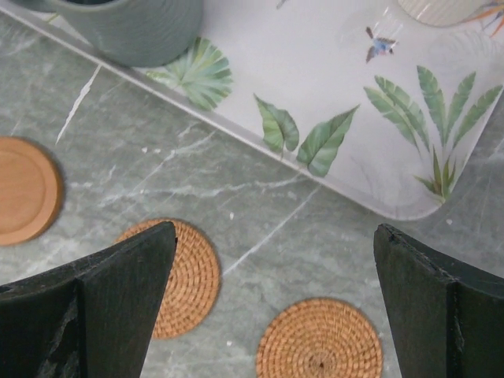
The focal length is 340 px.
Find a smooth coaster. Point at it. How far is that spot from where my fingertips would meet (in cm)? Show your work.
Where the fingertips would meet: pixel (274, 230), depth ~ 14.9 cm
Smooth coaster: pixel (4, 179), depth ~ 27.9 cm
Forward = object depth - fingertip depth = 27.9 - 14.9 = 13.0 cm
Right of the fingertips ~ -22.8 cm
Down from the fingertips ~ -2.6 cm
Straight-line distance = sqrt(forward**2 + right**2 + down**2) = sqrt(13.0**2 + (-22.8)**2 + (-2.6)**2) = 26.4 cm
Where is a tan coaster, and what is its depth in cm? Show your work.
Pixel: (319, 342)
Edge pixels: (262, 338), (377, 338)
Size in the image = 377 - 262 = 115 px
Actual size ~ 9.8 cm
Depth = focal length * actual size / size in the image = 340 * 9.8 / 115 = 29.0 cm
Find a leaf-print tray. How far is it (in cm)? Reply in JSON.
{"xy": [353, 90], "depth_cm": 29.6}
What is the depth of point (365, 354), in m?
0.290
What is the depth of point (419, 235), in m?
0.301
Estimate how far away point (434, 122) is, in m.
0.300
